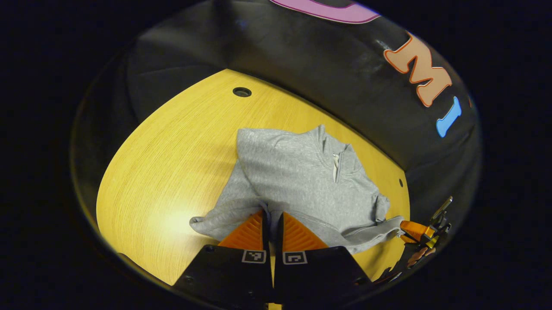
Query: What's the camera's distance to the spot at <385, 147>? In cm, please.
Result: It's 44.9 centimeters away.
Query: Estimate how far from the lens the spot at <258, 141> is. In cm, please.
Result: I'd estimate 24.6 centimeters.
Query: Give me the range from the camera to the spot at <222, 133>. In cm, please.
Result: Around 25.2 centimeters.
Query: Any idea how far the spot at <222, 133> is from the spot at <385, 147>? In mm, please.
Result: Looks like 601 millimeters.
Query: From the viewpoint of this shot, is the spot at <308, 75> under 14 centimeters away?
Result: No
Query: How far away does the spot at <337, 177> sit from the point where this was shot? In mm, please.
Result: 285 millimeters, roughly.
